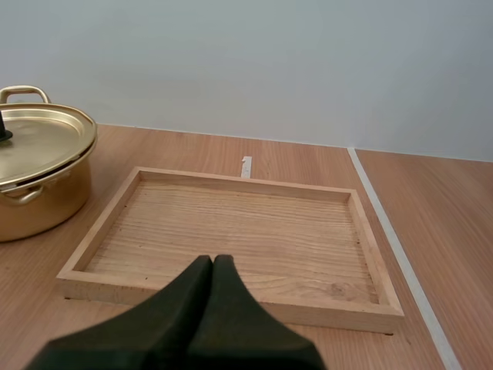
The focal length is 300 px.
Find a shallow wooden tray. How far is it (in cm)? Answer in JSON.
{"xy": [254, 227], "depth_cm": 30.7}
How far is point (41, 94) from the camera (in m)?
0.356
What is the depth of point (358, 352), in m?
0.219
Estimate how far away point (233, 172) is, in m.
0.402
